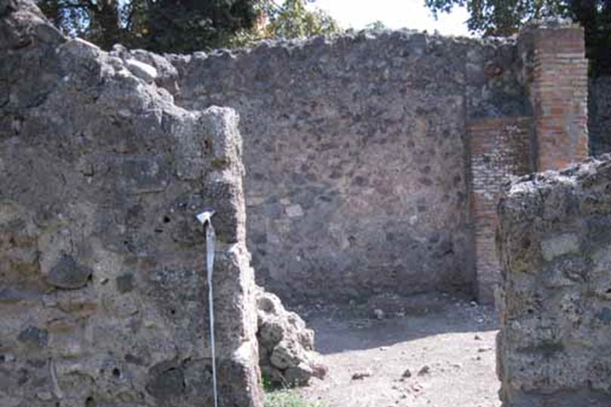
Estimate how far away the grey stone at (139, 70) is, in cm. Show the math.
Endpoints: (125, 60), (157, 78)
True size: about 18.8 cm
Size in pixels = sqrt((157 - 125)^2 + (78 - 60)^2) = 37 px
Focal length: about 840 px
Depth = focal length * true size / size in pixels = 840 * 18.8 / 37 = 426.8 cm
